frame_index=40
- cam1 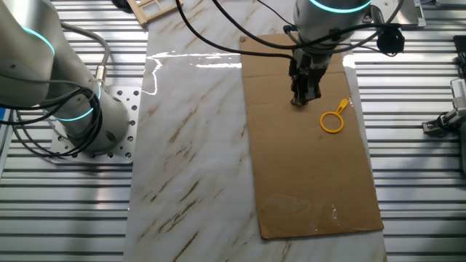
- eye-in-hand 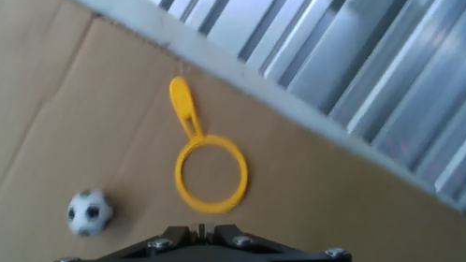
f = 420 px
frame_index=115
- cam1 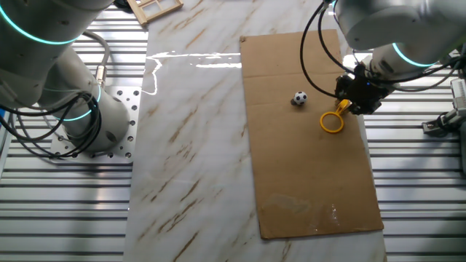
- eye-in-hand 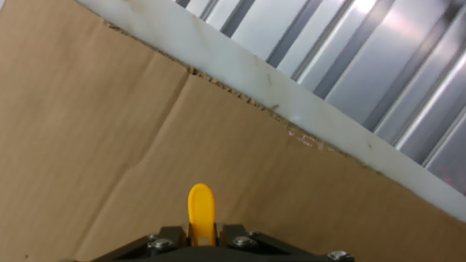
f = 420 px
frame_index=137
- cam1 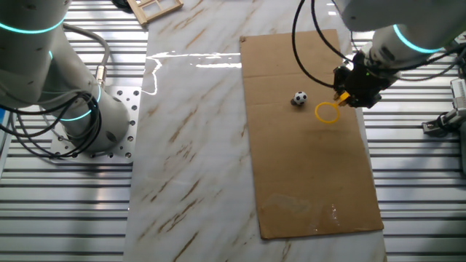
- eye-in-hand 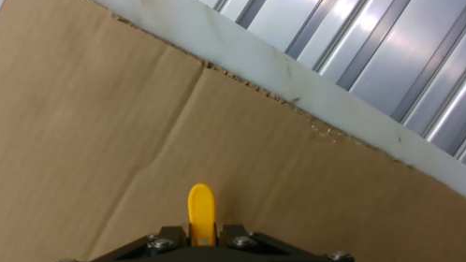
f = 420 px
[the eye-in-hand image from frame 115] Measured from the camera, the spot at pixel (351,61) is 29.8 cm away.
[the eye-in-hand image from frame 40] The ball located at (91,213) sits 33.0 cm from the camera.
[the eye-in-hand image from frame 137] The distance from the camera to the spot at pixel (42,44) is 28.9 cm.
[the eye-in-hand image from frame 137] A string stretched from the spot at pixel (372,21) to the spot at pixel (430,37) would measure 3.8 cm.
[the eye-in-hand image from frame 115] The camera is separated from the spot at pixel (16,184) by 31.7 cm.
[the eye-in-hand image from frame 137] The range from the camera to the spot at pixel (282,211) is 28.1 cm.
